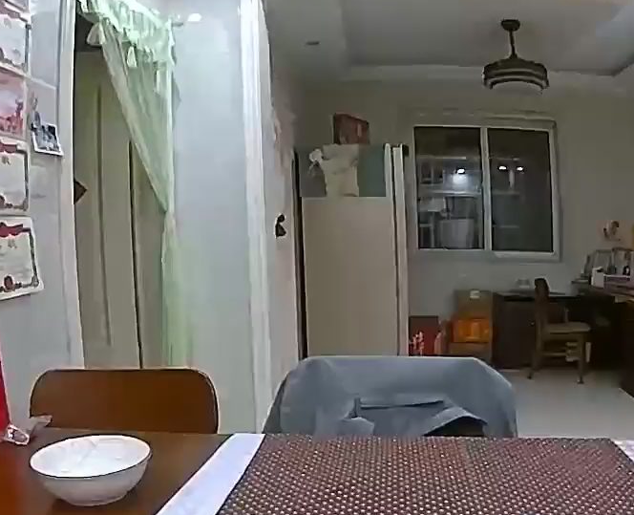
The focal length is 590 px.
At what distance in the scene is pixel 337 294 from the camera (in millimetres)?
4163

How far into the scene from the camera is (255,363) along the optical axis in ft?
8.581

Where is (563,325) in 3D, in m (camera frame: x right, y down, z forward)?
(2.030, 0.488, 4.505)

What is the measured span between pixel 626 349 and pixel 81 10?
4.014m

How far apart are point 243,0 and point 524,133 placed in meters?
3.415

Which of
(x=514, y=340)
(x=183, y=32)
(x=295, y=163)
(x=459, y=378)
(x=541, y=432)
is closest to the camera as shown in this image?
(x=459, y=378)

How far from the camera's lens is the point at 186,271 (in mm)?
2589

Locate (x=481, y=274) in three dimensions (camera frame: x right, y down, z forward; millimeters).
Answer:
(1504, 124, 5236)

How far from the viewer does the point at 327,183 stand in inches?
163.75

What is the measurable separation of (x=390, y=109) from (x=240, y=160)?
2.991 metres

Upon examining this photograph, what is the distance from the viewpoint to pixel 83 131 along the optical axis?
96.82 inches

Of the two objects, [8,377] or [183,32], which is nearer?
[8,377]

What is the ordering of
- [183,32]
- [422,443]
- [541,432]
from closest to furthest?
[422,443], [183,32], [541,432]

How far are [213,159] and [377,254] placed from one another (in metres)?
1.796

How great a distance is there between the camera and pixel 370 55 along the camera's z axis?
4739 millimetres

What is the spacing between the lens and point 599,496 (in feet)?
2.150

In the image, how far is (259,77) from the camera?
2679 mm

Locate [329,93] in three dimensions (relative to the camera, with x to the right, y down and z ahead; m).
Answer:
(0.128, -1.499, 5.196)

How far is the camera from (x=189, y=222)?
259.8 cm

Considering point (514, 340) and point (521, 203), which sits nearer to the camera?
point (514, 340)

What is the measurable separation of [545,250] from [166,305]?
3.853m

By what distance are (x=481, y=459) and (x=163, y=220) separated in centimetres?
197.9

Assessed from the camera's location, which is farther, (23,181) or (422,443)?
(23,181)
